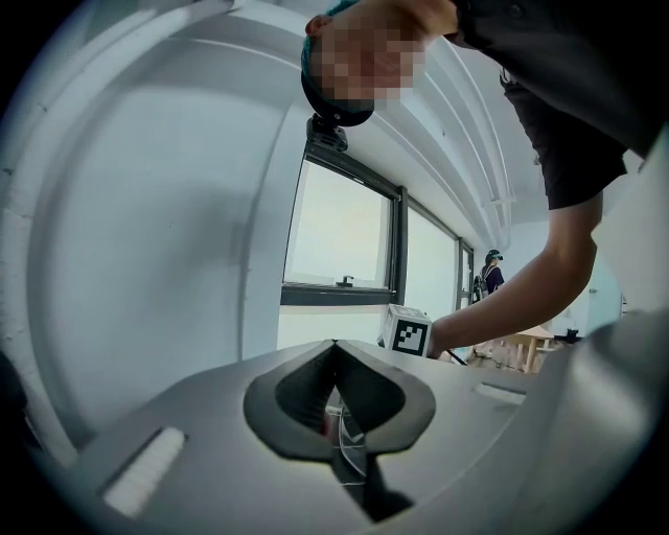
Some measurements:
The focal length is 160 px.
How much distance separates the camera from the spot at <391, 232>?
A: 577.6 cm
B: 114.7 cm
C: 196.6 cm
D: 337.0 cm

B

please estimate depth for the spot at <416, 209>
A: 266.9 cm
B: 138.1 cm

B

Say the depth of the spot at <454, 246>.
A: 357.0 cm
B: 631.6 cm
C: 201.8 cm
D: 1117.3 cm

C

Which one is closer to the lens, the spot at <303, 285> or the spot at <280, 146>, in this image?
A: the spot at <280, 146>
B: the spot at <303, 285>

A

Tell me how far into the scene the spot at <355, 221> sits, measured from the camera.
A: 101.0 cm
B: 691.5 cm
C: 364.1 cm
D: 191.7 cm

A

